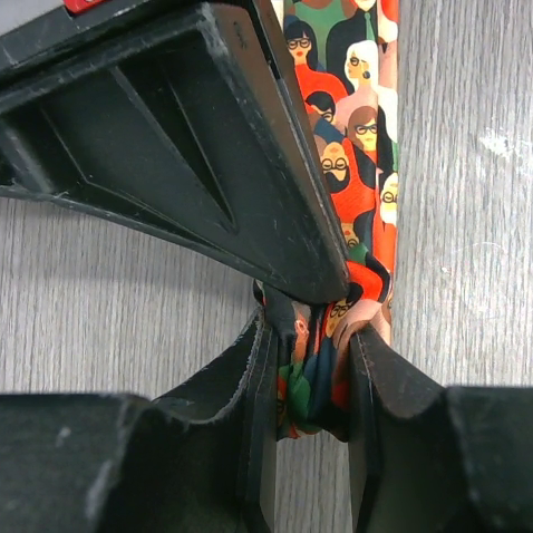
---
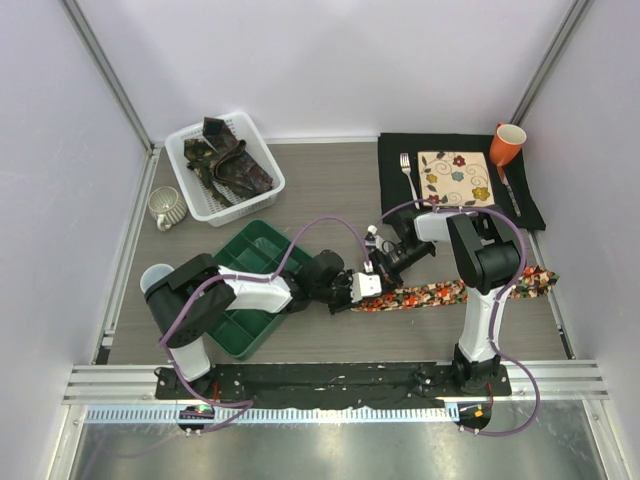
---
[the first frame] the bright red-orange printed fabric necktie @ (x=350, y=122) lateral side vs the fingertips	right
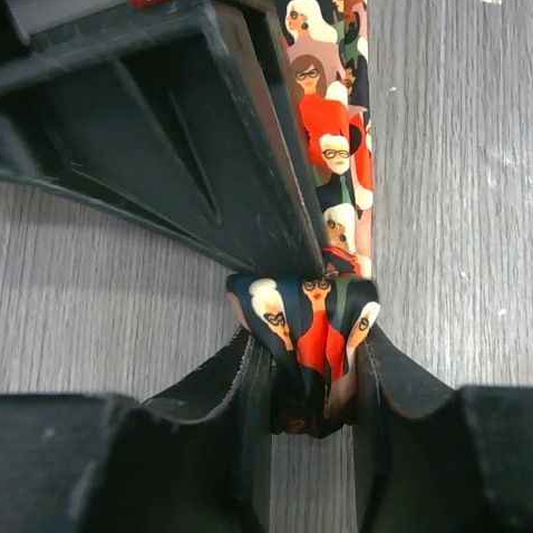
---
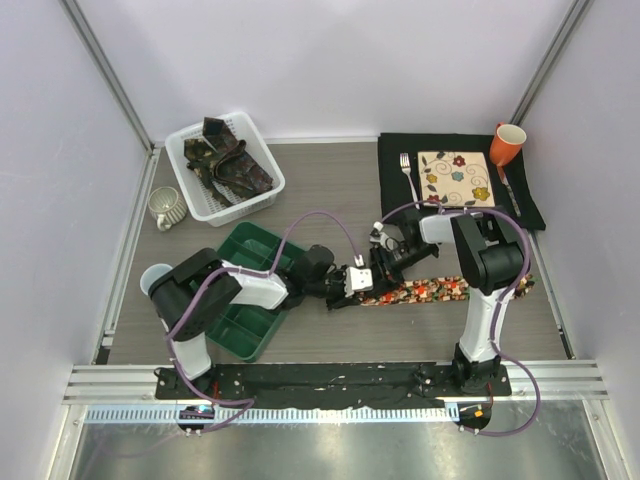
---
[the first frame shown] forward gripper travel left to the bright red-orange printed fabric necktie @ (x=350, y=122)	0.04 metres
